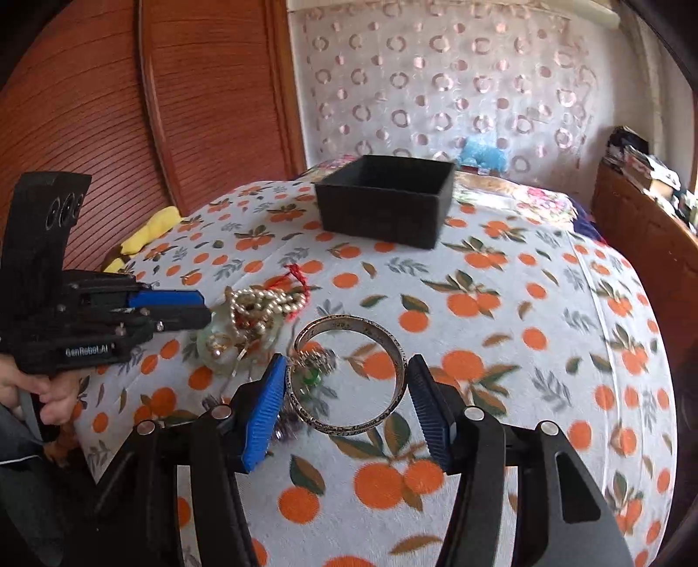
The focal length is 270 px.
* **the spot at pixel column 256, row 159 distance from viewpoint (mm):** 1105
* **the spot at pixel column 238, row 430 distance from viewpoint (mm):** 70
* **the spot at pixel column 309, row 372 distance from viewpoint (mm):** 160
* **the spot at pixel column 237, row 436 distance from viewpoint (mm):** 67
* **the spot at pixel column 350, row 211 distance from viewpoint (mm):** 262
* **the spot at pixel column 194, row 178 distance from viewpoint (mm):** 832
